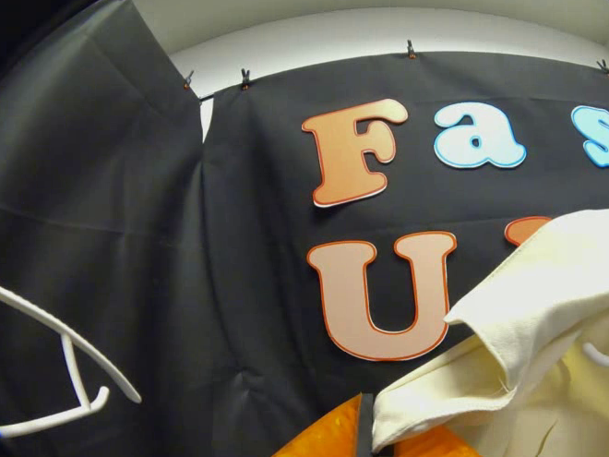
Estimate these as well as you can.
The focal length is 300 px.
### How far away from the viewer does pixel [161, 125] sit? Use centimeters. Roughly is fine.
That's 75 cm.

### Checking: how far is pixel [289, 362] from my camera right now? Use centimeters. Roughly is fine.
It's 68 cm away.

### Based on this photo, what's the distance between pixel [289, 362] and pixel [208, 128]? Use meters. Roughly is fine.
I'd say 0.90 m.

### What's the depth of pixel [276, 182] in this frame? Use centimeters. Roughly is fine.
About 77 cm.

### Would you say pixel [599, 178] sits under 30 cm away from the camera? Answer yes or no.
no

